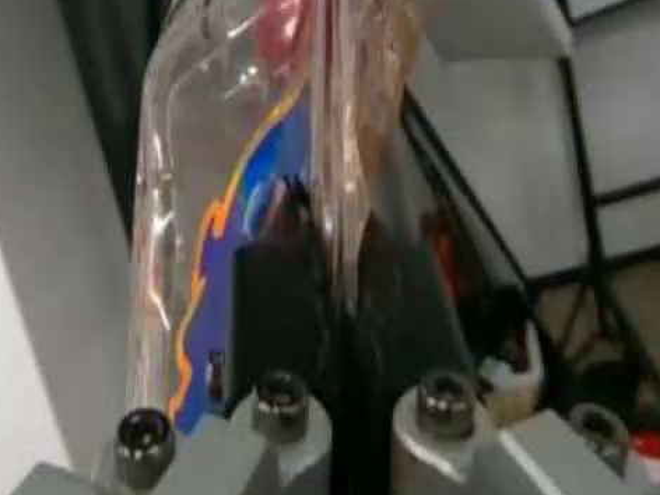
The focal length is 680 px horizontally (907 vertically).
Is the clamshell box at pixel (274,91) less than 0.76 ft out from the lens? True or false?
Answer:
True.
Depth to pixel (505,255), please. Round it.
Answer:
Roughly 10 ft.
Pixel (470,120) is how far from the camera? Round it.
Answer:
Roughly 10 ft.
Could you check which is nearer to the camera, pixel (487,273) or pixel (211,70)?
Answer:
Pixel (211,70).
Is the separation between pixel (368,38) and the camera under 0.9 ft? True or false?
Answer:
True.
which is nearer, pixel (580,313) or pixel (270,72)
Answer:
Pixel (270,72).
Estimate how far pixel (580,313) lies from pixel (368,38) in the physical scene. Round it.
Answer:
Roughly 10 ft.
